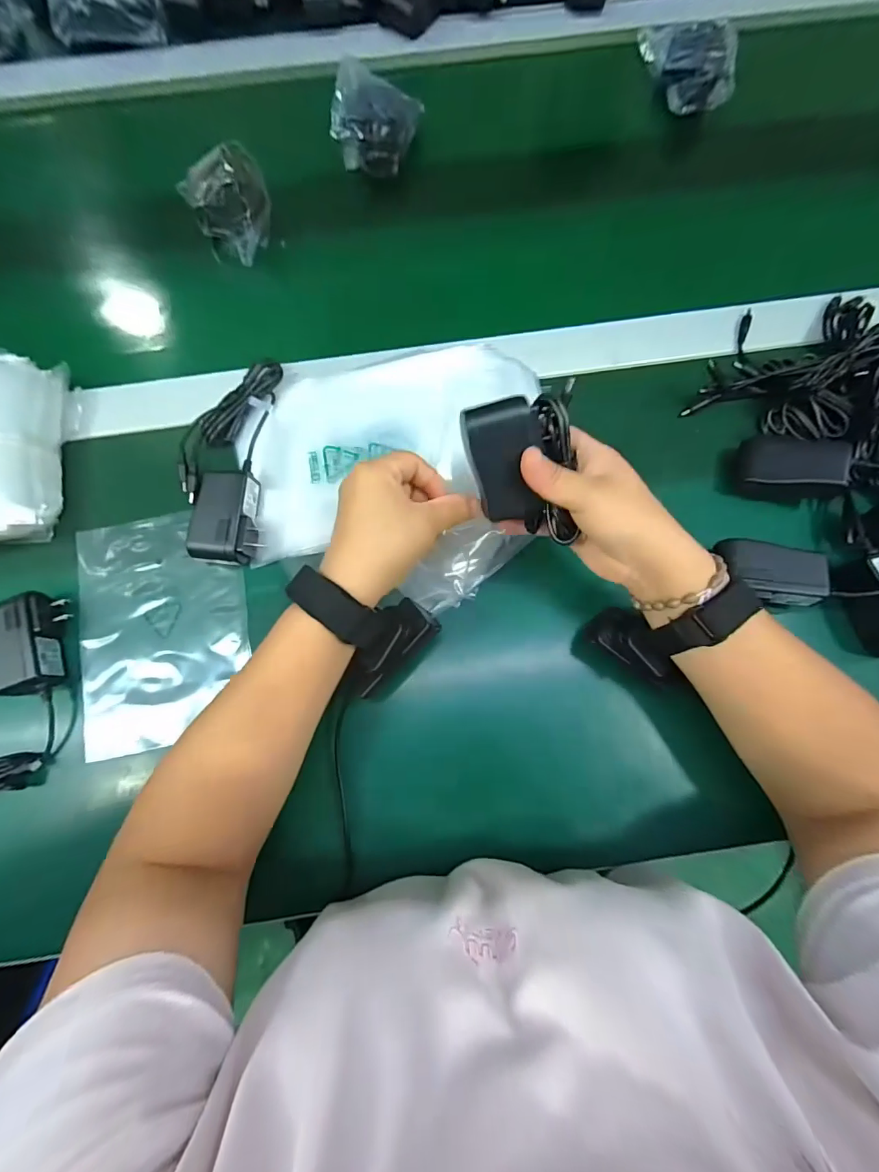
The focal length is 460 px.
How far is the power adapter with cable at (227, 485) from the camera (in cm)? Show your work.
Edge pixels: (255, 365), (225, 565)
Actual span ≈ 17.2 cm
Apparent span = √((255 − 225)² + (565 − 365)²) = 202 px
Depth = focal length × actual span / apparent span = 460 × 17.2 / 202 = 39.2 cm
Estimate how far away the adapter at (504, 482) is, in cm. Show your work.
Edge pixels: (568, 382), (567, 545)
Actual span ≈ 10.6 cm
Apparent span = √((568 − 567)² + (545 − 382)²) = 163 px
Depth = focal length × actual span / apparent span = 460 × 10.6 / 163 = 29.9 cm
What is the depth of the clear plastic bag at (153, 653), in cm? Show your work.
Edge pixels: (162, 515), (162, 749)
Actual span ≈ 18.8 cm
Apparent span = 749 − 515 = 234 px
Depth = focal length × actual span / apparent span = 460 × 18.8 / 234 = 37.0 cm
